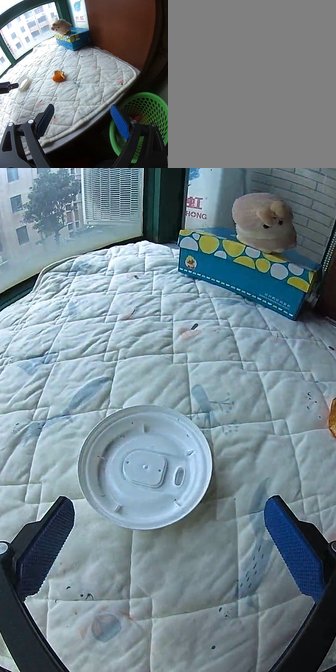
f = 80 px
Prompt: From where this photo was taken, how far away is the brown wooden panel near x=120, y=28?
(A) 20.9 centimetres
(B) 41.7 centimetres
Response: A

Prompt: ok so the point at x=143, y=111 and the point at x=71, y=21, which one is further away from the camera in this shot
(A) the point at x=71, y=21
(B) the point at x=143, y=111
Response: A

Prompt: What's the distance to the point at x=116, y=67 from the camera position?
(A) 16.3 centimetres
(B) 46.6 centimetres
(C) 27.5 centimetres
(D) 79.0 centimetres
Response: C

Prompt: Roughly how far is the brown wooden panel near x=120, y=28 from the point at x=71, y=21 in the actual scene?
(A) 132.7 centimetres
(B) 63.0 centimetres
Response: B

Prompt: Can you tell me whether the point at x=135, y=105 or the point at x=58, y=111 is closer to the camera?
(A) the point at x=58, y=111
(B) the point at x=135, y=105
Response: A

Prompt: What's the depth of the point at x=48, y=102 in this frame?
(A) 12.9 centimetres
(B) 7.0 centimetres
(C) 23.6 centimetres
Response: C

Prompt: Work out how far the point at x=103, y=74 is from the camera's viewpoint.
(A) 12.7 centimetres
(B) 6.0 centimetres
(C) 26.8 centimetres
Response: C

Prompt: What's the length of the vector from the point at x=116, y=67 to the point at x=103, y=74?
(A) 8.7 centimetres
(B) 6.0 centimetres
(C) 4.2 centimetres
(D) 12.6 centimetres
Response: B

